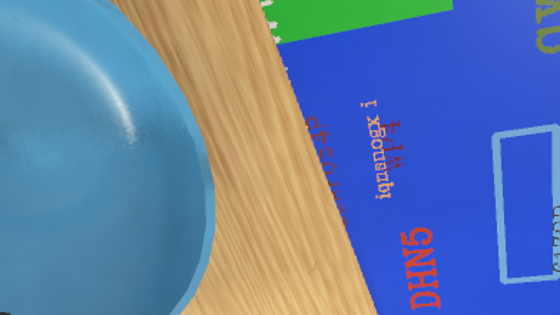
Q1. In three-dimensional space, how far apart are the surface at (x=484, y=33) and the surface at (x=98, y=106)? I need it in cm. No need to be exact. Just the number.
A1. 13

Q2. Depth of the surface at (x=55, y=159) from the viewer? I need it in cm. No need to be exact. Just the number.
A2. 22

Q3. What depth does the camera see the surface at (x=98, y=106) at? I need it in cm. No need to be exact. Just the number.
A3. 21

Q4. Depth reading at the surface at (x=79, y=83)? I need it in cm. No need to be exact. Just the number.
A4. 20

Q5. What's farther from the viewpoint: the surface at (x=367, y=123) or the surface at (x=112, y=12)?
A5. surface at (x=367, y=123)

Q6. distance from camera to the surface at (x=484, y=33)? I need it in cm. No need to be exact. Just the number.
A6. 19

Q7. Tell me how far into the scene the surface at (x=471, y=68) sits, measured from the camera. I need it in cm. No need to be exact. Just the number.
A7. 20

